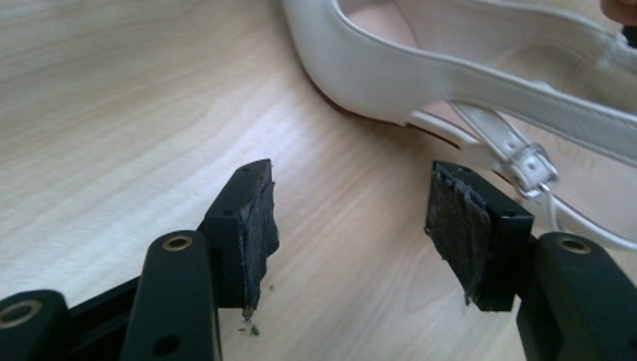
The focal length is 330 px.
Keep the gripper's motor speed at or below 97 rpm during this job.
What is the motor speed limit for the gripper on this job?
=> The limit is 97 rpm.
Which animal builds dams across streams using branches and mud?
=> The beaver
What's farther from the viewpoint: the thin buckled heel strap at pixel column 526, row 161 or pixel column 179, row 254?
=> thin buckled heel strap at pixel column 526, row 161
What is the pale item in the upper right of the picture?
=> A white shoe with a buckle
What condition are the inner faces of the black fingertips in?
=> They look rough and worn, with ragged bits on them.
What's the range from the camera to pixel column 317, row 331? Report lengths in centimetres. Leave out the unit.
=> 13.4
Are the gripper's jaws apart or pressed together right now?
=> The gripper is open, with a clear gap between its jaws.
